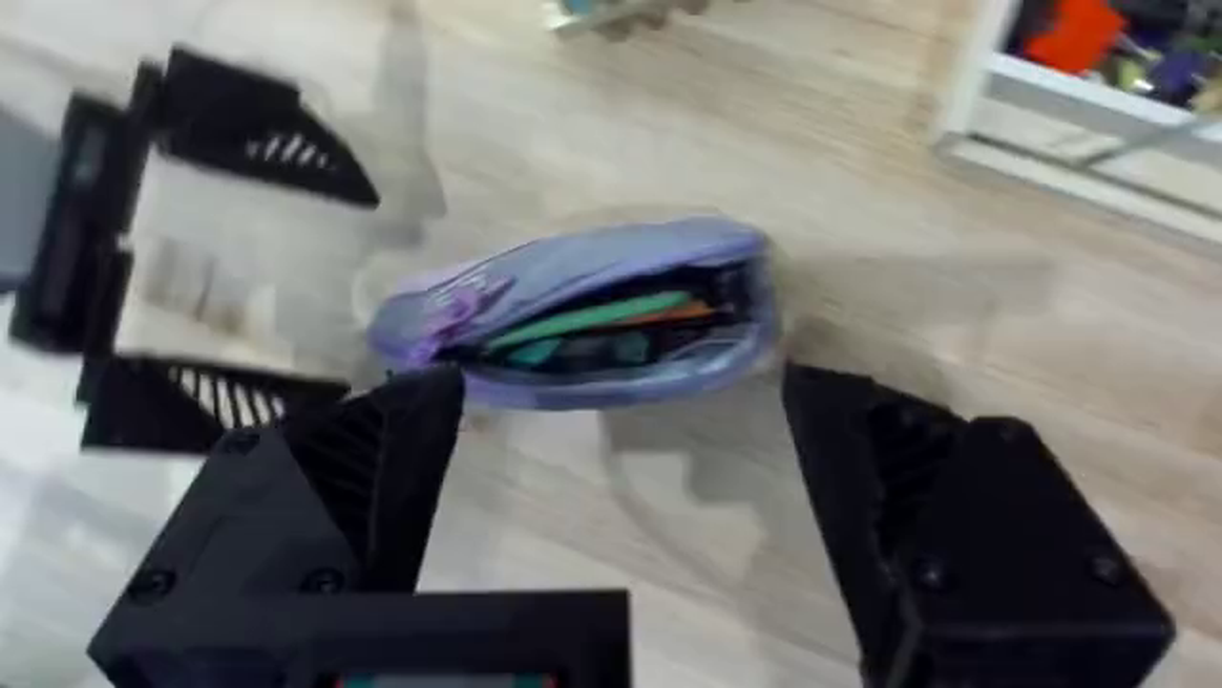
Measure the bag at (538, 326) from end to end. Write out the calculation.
True size ≈ 20.6 cm
Opposite edges: (374, 349), (771, 294)
Size in the image = √((771 - 374)² + (349 - 294)²) = 401 px
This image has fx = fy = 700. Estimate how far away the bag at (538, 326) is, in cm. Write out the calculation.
Distance from the camera = focal length · true size / size in the image = 700 · 20.6 / 401 = 36.0 cm
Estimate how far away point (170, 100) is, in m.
0.294
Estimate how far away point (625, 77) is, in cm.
41.6
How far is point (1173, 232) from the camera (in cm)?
37.4
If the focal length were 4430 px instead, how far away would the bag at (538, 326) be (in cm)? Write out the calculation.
Distance from the camera = focal length · true size / size in the image = 4430 · 20.6 / 401 = 227.6 cm
